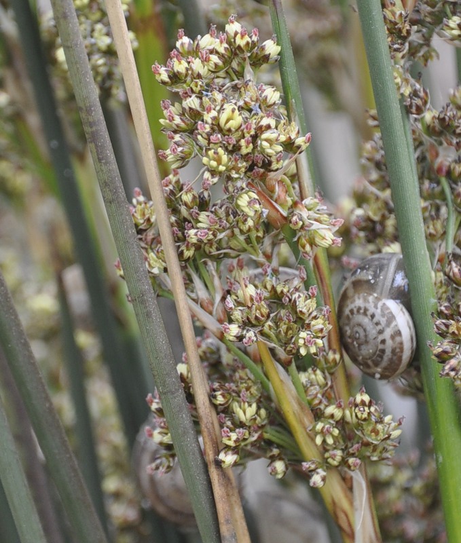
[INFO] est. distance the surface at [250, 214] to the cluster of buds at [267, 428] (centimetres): 3.9
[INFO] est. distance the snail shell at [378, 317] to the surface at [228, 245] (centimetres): 3.0
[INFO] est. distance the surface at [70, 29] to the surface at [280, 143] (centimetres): 3.8
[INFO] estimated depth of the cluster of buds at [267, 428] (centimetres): 18.0
